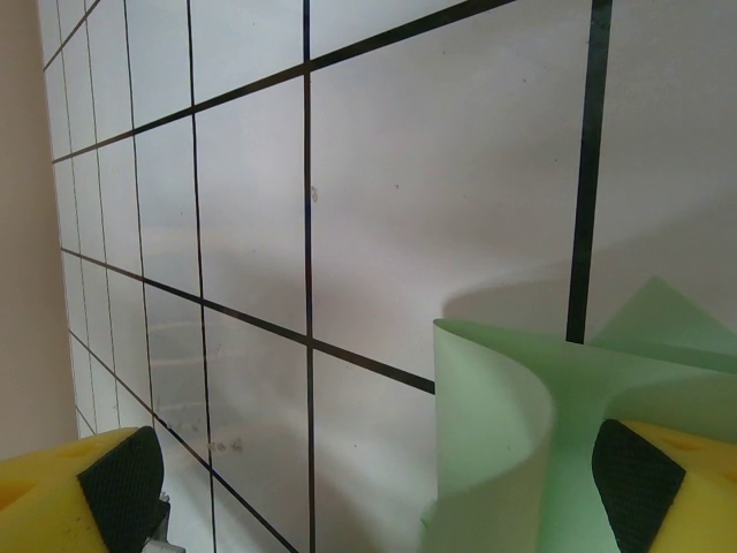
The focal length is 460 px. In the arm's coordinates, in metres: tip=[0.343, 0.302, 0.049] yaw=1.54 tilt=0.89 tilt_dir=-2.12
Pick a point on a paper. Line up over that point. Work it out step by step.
Paper: at (525, 398)
Spot straight below the gripper: (486, 403)
Gap right in the image ≈ 0.011 m
Gap up in the image ≈ 0.004 m
Image right, in the arm's axes = (cos(yaw), sin(yaw)) = (cos(1.54), sin(1.54)) = (0.031, 1.000)
Image up, in the arm's axes = (-sin(yaw), cos(yaw)) = (-1.000, 0.031)
Move = gap right × image right + gap up × image up = 0.011 × (0.031, 1.000) + 0.004 × (-1.000, 0.031) = (-0.004, 0.011) m
New position = tip + move = (0.343, 0.302) + (-0.004, 0.011) = (0.339, 0.313) m
Distance to move = √((-0.004)² + 0.011²) = 0.012 m
Lined up already (within 0.02 m)? 0.012 < 0.02, so yes
